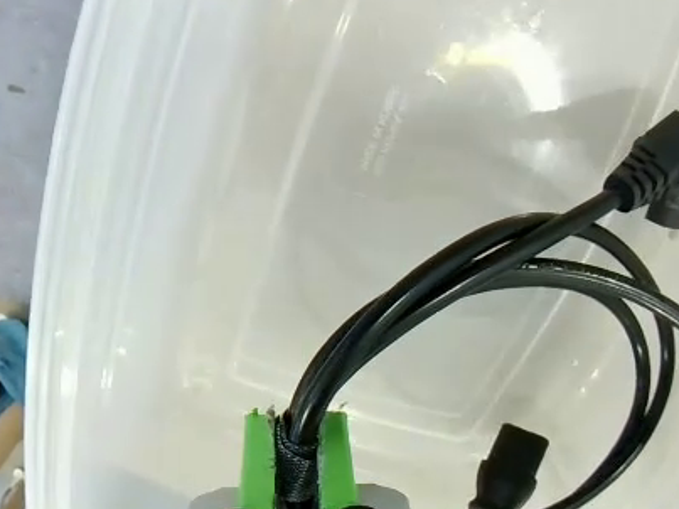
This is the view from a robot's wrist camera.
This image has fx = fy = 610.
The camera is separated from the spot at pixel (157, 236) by 19 cm.
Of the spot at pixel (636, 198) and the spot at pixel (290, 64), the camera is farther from the spot at pixel (290, 64).
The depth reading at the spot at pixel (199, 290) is 23 cm.
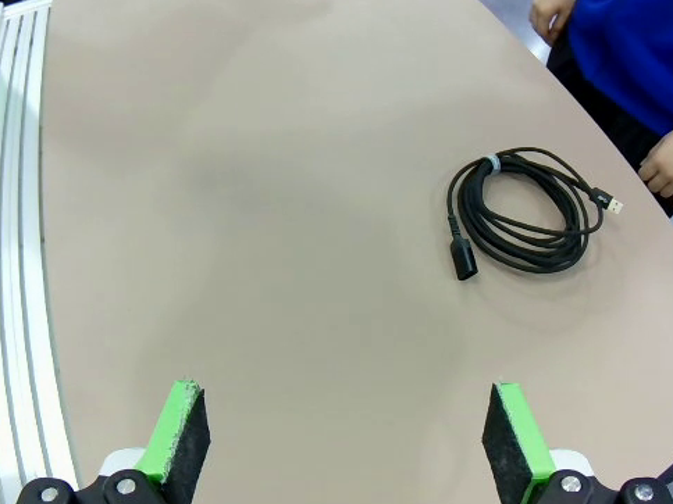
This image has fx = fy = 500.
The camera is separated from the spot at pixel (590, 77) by 76 cm.
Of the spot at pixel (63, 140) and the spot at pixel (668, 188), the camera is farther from the spot at pixel (668, 188).
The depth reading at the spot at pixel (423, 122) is 49 cm.
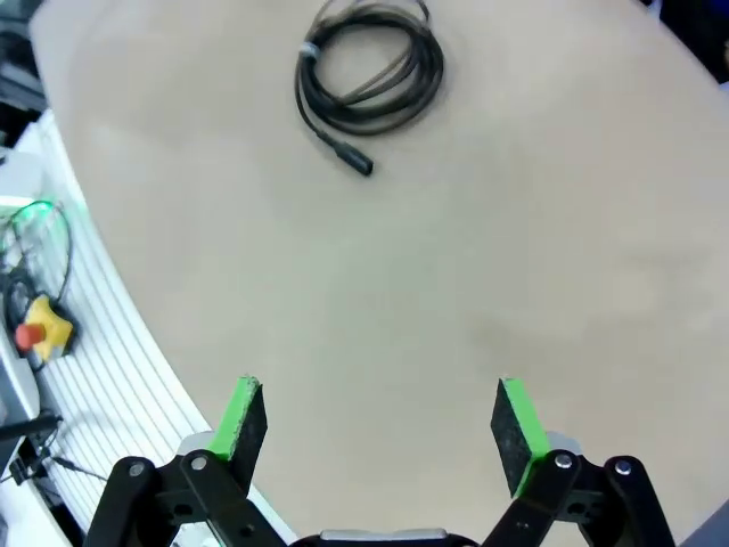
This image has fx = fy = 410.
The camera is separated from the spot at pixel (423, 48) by 31 cm.
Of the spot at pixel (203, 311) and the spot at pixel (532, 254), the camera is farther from the spot at pixel (203, 311).
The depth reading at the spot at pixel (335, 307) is 33 cm.
